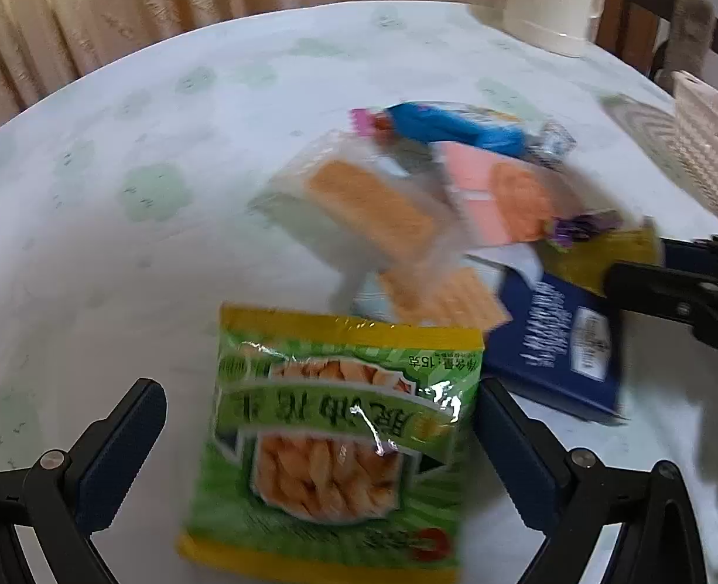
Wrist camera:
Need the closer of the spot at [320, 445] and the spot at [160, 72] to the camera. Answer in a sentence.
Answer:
The spot at [320, 445] is closest.
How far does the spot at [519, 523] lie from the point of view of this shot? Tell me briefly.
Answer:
0.097 m or so.
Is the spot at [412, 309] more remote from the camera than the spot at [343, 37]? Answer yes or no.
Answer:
no
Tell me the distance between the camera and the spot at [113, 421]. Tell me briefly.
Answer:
0.076 m or so.
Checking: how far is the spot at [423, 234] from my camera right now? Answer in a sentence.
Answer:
The depth is 0.123 m.
